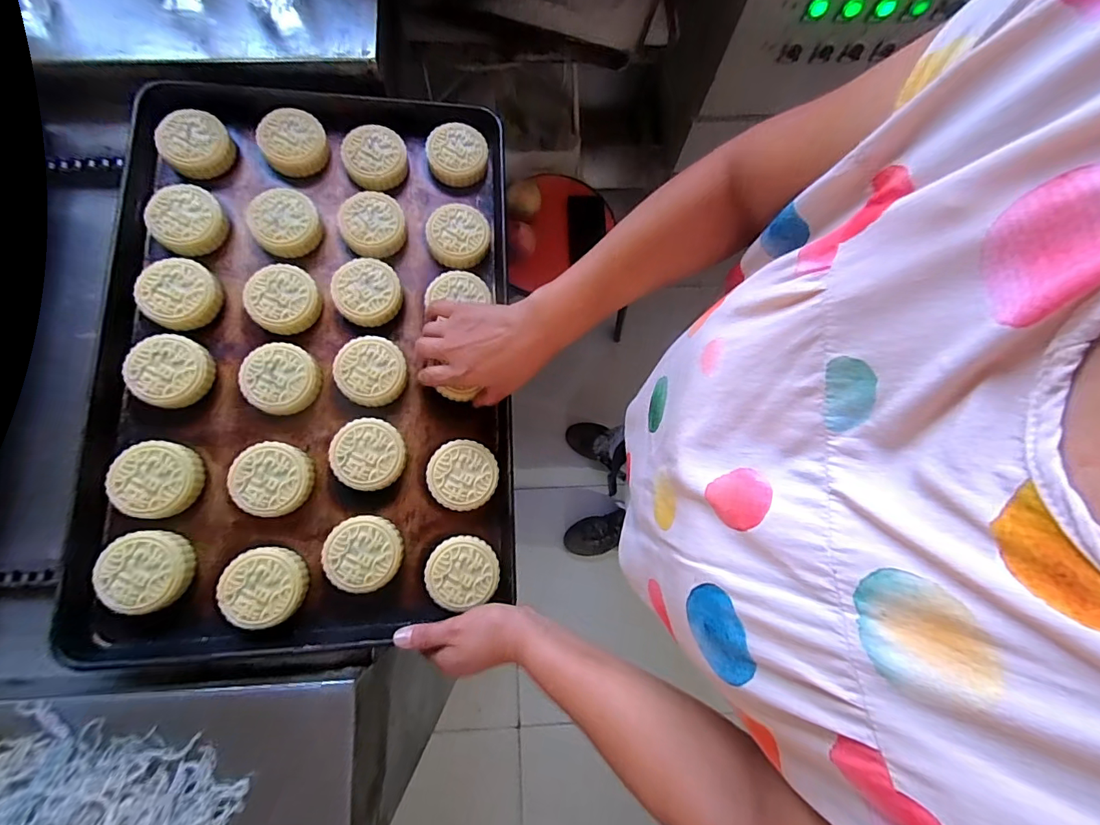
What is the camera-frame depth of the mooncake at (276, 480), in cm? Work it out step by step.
Edges: (226, 481), (314, 480)
True span parallel to the image plane ≈ 8.7 cm
Apparent span = √((314 - 226)² + (481 - 480)²) = 88 px
Focal length ≈ 470 px
Depth = focal length × true span / apparent span = 470 × 8.7 / 88 = 46.5 cm
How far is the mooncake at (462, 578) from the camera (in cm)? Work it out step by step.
Edges: (461, 535), (461, 613)
True span parallel to the image plane ≈ 7.7 cm
Apparent span = 613 - 535 = 78 px
Depth = focal length × true span / apparent span = 470 × 7.7 / 78 = 46.4 cm
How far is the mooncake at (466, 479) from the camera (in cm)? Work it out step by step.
Edges: (425, 475), (499, 475)
True span parallel to the image plane ≈ 7.7 cm
Apparent span = 499 - 425 = 74 px
Depth = focal length × true span / apparent span = 470 × 7.7 / 74 = 48.9 cm
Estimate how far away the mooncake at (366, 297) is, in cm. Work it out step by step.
Edges: (330, 292), (403, 292)
True span parallel to the image plane ≈ 8.0 cm
Apparent span = 403 - 330 = 73 px
Depth = focal length × true span / apparent span = 470 × 8.0 / 73 = 51.5 cm
